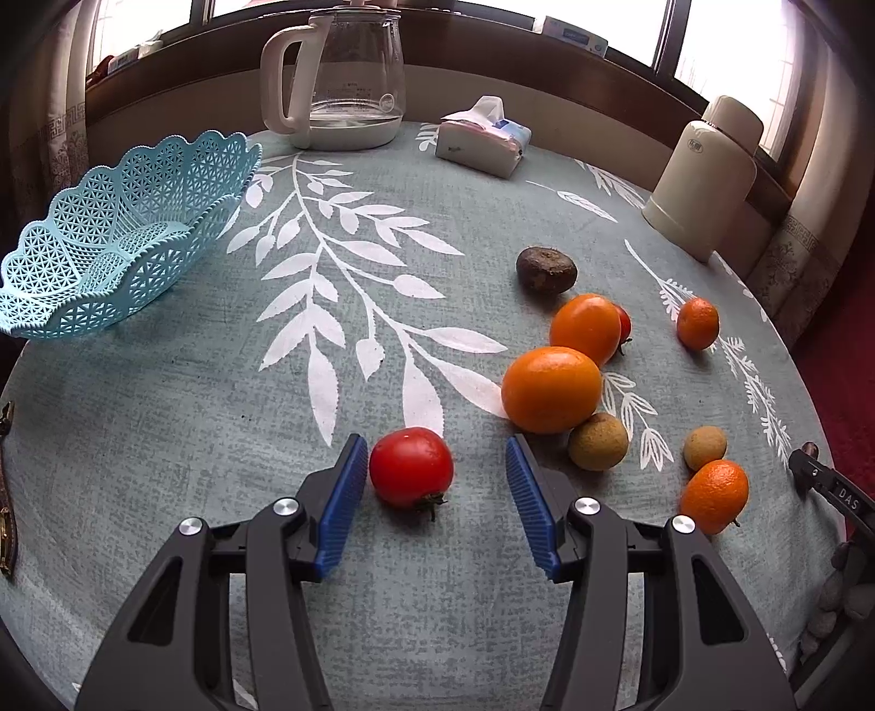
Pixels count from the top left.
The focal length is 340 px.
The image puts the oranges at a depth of 124 mm.
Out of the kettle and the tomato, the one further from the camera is the kettle.
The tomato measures 29 mm across.
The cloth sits 113 mm from the camera.
